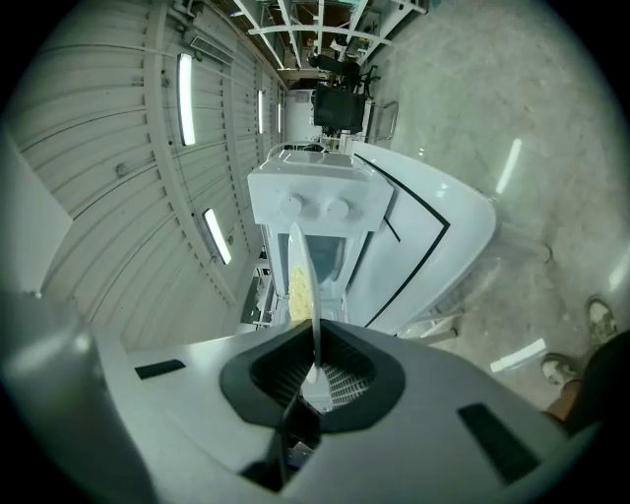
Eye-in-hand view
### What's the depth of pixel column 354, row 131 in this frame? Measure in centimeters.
138.5 centimeters

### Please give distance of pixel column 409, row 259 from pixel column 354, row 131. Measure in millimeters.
1816 millimeters

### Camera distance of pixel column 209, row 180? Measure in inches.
88.8 inches

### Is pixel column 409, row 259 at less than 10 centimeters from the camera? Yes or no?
no

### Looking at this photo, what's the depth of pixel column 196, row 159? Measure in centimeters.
179.7 centimeters

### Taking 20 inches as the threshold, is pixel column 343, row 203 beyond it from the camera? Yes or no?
no

